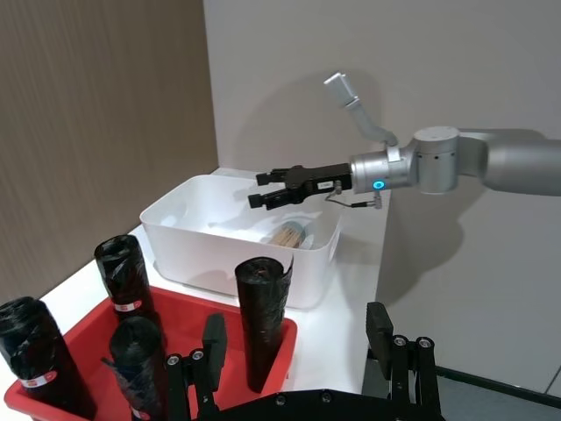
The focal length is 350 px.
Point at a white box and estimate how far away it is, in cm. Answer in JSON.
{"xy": [197, 241], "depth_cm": 49.0}
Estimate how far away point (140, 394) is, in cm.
25.9
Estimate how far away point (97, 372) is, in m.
0.412
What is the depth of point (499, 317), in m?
0.956
